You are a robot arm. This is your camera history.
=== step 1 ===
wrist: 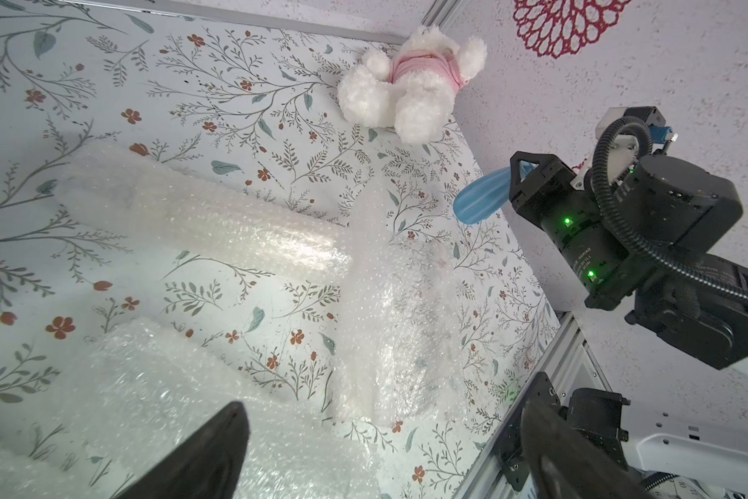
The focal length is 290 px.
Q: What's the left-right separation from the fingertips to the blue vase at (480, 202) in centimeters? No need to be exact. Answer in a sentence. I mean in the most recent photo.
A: Compared with the fingertips, the blue vase at (480, 202) sits off to the side by 13 cm right.
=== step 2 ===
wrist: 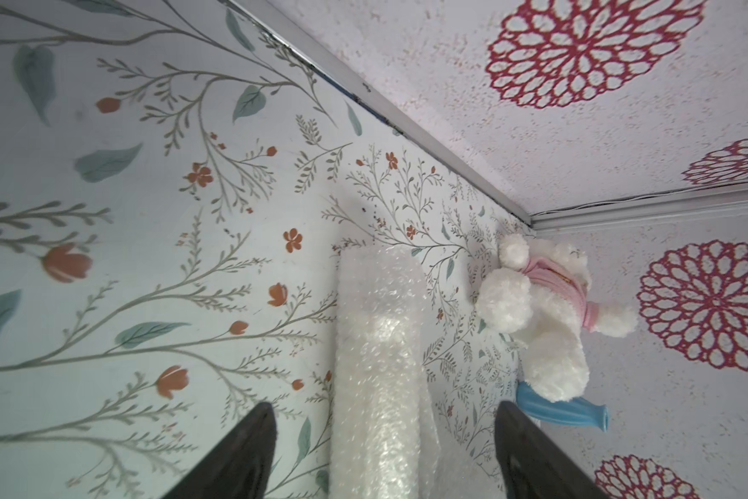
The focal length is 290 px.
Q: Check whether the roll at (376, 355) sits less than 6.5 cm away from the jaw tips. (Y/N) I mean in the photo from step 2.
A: N
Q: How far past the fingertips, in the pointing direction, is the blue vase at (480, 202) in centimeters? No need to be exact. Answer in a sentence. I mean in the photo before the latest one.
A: Along the gripper's pointing direction, the blue vase at (480, 202) lies ahead of the fingertips by 34 cm.
